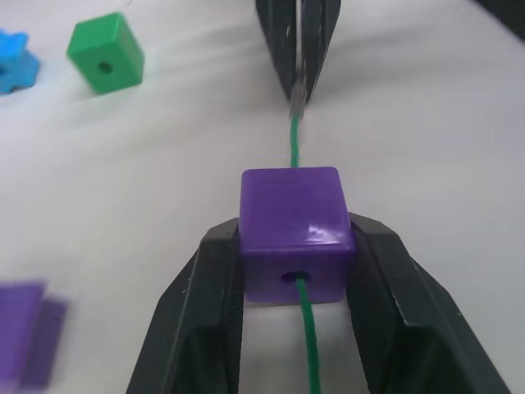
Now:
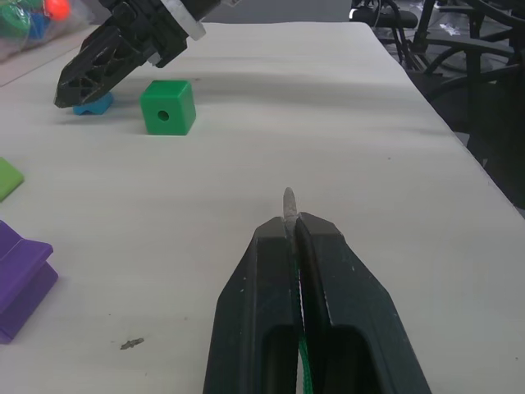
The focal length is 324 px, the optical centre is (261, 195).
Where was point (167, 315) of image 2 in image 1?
hidden
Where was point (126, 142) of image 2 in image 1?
[76, 114]
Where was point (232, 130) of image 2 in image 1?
[194, 60]
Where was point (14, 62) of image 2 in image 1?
out of view
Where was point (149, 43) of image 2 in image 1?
out of view
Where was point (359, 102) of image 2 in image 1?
out of view
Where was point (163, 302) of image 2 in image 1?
hidden
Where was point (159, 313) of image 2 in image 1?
hidden
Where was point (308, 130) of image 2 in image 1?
hidden
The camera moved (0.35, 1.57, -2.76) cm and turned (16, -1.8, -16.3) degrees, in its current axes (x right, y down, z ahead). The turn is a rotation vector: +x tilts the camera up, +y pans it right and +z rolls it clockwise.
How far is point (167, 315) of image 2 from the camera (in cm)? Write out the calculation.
Match in image 1: hidden, so can't triangulate
Depth by eye ≈ 11.9 cm
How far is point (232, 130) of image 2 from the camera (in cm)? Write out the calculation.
Match in image 1: (194, 60)
Lens distortion: small
Without the rotation = (194, 60) rotated by (-16, 1.8, 16.3) degrees = (234, 146)
Disparity in y = 146 - 130 = 16 px
Pixels from centre = 146 - 195 = -49 px
Depth = (focal length · move down - pixels from centre · move ahead) / disparity = (324 · 1.57 - (-49) · (-2.76)) / 16 = (508.68 - 135.24) / 16 = 373.44 / 16 = 23.3 cm
